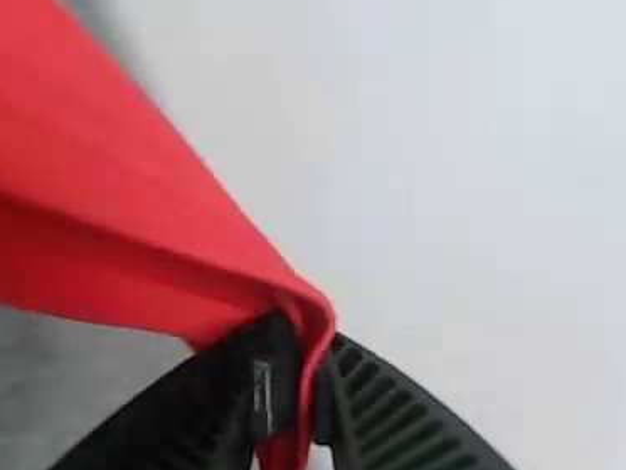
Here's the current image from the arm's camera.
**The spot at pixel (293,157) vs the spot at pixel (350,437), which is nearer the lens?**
the spot at pixel (350,437)

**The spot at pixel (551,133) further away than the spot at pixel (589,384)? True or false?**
false

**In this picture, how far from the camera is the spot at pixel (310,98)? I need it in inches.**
~17.6 inches

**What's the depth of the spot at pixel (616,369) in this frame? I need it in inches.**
~19.2 inches

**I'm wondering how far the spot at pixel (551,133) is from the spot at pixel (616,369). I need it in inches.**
~7.1 inches

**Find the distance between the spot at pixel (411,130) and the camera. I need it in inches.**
~17.1 inches

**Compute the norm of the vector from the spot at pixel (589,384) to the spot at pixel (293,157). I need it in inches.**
~9.8 inches

